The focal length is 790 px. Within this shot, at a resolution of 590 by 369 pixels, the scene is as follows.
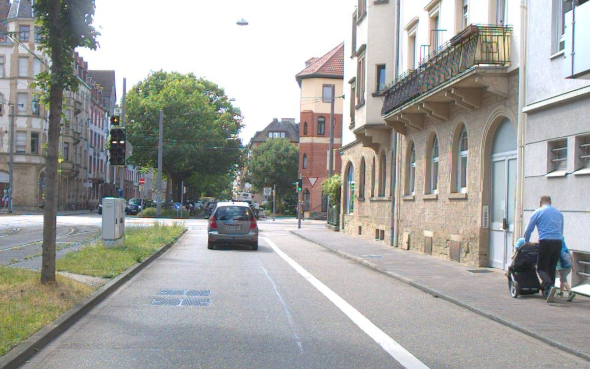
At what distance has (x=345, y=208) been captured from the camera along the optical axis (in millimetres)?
44496

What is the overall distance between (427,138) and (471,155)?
4.80 metres

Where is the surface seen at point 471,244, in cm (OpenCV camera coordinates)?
(468, 152, 2148)

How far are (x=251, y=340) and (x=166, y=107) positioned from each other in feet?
226

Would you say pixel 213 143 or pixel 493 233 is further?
pixel 213 143

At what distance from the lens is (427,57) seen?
2645 cm

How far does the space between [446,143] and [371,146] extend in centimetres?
1068

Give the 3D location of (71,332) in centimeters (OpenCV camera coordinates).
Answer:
(-266, 168, 926)

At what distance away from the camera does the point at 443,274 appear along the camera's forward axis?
1875 cm

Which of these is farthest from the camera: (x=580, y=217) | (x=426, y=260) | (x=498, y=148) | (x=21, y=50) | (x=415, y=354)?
(x=21, y=50)

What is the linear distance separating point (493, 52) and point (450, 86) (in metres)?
2.26

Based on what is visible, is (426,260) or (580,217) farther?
(426,260)

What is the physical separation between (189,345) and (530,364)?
3.56 meters

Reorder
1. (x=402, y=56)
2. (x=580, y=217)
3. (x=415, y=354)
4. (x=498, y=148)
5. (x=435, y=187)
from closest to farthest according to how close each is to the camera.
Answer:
(x=415, y=354)
(x=580, y=217)
(x=498, y=148)
(x=435, y=187)
(x=402, y=56)

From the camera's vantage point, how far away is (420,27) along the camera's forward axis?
27.7 meters

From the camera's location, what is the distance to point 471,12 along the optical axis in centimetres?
2209

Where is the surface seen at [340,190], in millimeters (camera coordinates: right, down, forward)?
(2686, 343, 47424)

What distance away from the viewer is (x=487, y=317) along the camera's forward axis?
1211 cm

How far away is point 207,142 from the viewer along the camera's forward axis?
77831 mm

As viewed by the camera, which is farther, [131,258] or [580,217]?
[131,258]

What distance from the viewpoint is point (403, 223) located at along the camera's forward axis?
2936 cm

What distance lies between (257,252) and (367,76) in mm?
10469

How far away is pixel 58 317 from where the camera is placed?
9585mm
